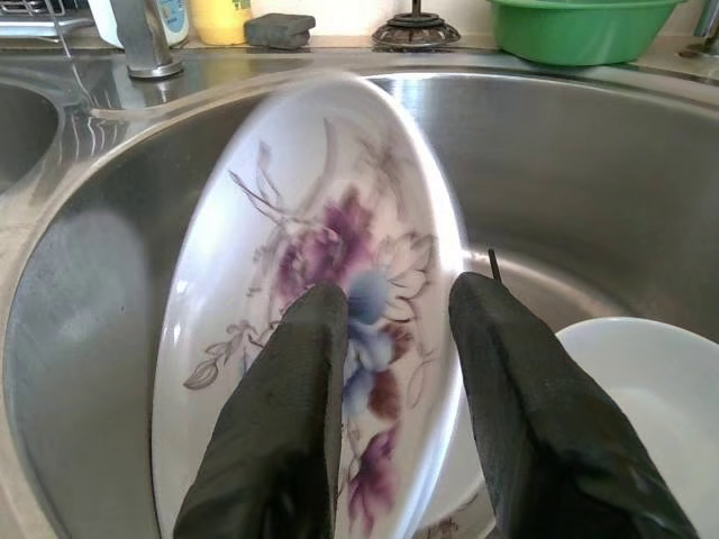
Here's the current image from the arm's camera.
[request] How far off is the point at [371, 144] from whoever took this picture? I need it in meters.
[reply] That's 0.157 meters.
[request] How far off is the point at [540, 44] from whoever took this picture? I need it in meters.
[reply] That's 0.313 meters.
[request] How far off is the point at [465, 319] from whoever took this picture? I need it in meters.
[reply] That's 0.088 meters.
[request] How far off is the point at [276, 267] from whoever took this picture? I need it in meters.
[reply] That's 0.207 meters.
